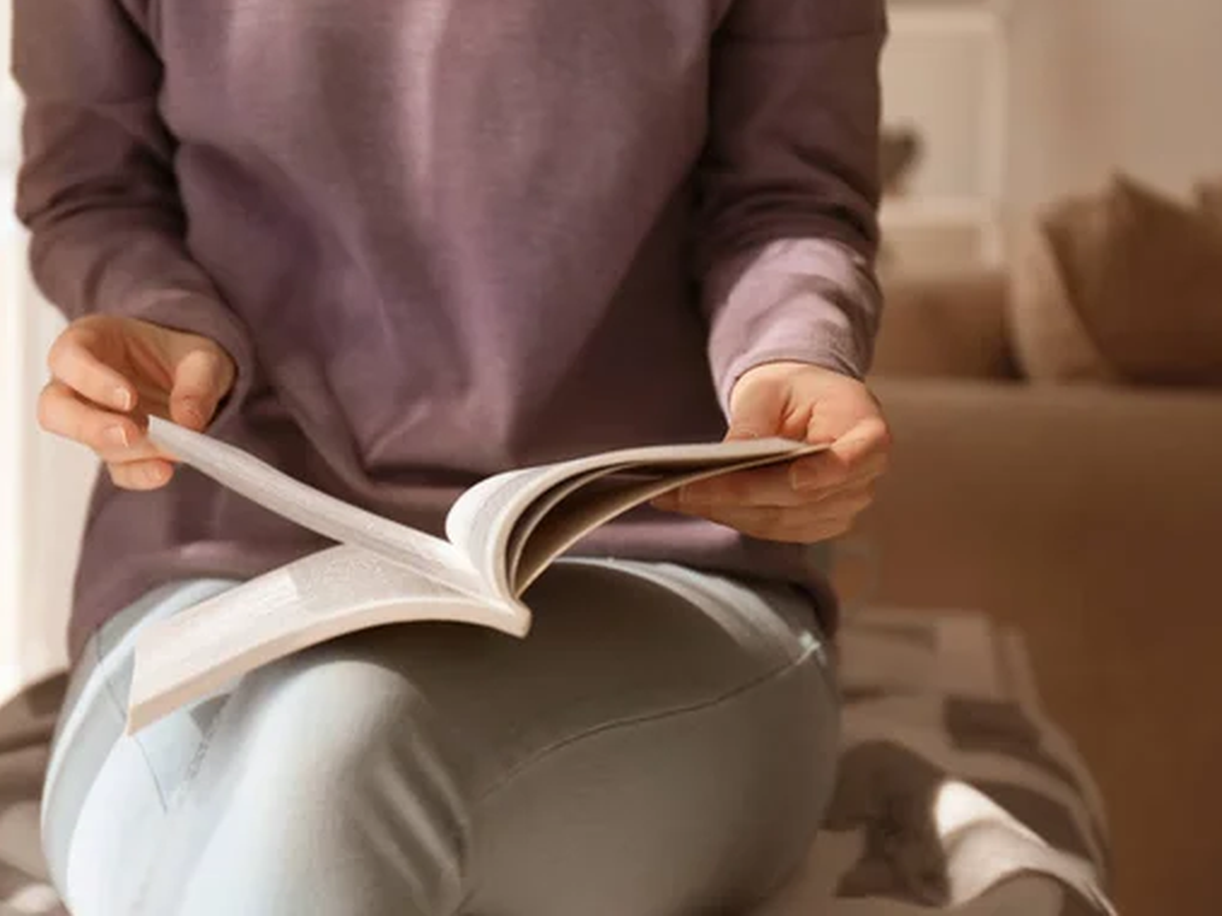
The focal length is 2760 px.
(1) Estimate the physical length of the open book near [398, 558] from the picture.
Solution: 300 millimeters.
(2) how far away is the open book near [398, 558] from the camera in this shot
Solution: 1191 millimeters.
